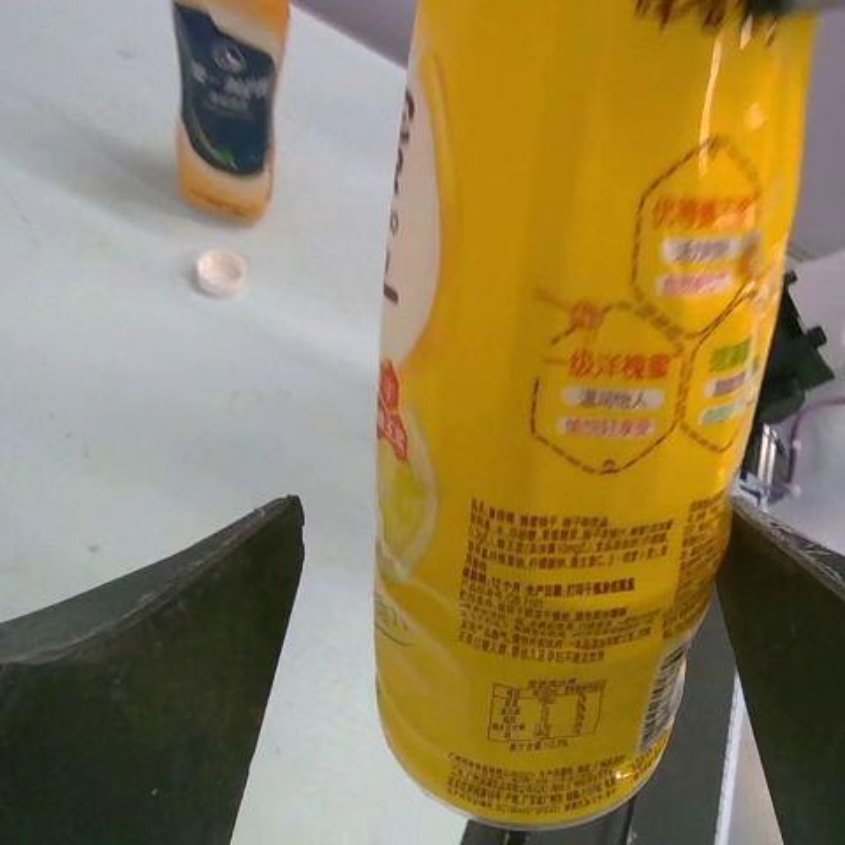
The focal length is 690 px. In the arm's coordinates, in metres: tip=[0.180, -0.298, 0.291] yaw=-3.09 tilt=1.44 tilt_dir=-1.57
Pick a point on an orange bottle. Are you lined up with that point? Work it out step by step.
Orange bottle: at (229, 106)
Where the gripper would land if lowered straight down: (504, 509)
Error right in the picture: about -0.118 m
Error up in the picture: about 0.321 m
Picture right, in the arm's axes = (cos(yaw), sin(yaw)) = (cos(-3.09), sin(-3.09)) = (-0.999, -0.052)
Picture up, in the arm's axes = (-sin(yaw), cos(yaw)) = (0.052, -0.999)
Move = error right * picture right + error up * picture up = -0.118 * (-0.999, -0.052) + 0.321 * (0.052, -0.999) = (0.135, -0.315) m
New position = tip + move = (0.180, -0.298) + (0.135, -0.315) = (0.315, -0.613) m
Length of the move = sqrt(0.135^2 + (-0.315)^2) = 0.343 m
Lined up (within 0.02 m)? 0.343 >= 0.02, so no
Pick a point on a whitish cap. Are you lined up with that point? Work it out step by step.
Whitish cap: at (220, 271)
Where the gripper would land if lowered straight down: (504, 509)
Error right in the picture: about -0.113 m
Error up in the picture: about 0.279 m
Picture right, in the arm's axes = (cos(yaw), sin(yaw)) = (cos(-3.09), sin(-3.09)) = (-0.999, -0.052)
Picture up, in the arm's axes = (-sin(yaw), cos(yaw)) = (0.052, -0.999)
Move = error right * picture right + error up * picture up = -0.113 * (-0.999, -0.052) + 0.279 * (0.052, -0.999) = (0.127, -0.273) m
New position = tip + move = (0.180, -0.298) + (0.127, -0.273) = (0.307, -0.571) m
Length of the move = sqrt(0.127^2 + (-0.273)^2) = 0.301 m
Lined up (within 0.02 m)? 0.301 >= 0.02, so no
